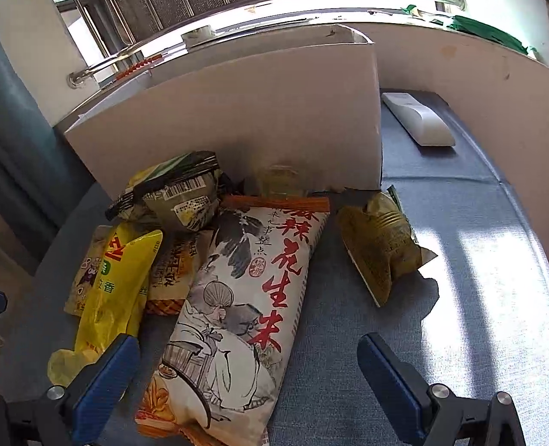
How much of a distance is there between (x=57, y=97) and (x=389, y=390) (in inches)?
37.45

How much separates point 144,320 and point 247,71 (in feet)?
0.616

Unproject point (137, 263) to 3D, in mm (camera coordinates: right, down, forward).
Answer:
(-83, 23, 144)

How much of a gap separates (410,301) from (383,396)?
0.253 feet

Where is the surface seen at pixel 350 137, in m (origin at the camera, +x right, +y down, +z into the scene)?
(0.055, -0.062, 0.177)

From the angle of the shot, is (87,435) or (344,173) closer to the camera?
(87,435)

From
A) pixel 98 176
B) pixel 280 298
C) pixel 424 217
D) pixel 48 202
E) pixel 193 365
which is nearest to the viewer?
pixel 193 365

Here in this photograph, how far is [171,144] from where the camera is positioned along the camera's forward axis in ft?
0.655

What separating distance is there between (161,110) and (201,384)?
18.5 cm

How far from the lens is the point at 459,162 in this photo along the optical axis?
0.709 ft

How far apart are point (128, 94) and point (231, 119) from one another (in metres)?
0.230

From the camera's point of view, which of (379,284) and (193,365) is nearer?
(193,365)

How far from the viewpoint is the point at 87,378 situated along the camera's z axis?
59 mm

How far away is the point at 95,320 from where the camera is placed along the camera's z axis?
0.127m

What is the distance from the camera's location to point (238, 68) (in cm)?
15.0

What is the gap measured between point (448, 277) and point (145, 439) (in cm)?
21.8

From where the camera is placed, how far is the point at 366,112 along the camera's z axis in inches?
6.30

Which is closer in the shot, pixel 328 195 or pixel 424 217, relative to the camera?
pixel 424 217

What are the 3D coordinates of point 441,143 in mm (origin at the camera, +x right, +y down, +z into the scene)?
(176, -89, 230)

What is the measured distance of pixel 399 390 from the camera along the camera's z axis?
0.067 metres

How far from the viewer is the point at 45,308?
198 millimetres

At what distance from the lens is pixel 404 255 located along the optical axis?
5.22 inches

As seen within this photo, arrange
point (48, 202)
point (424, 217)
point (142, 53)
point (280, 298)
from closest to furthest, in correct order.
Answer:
1. point (280, 298)
2. point (424, 217)
3. point (48, 202)
4. point (142, 53)
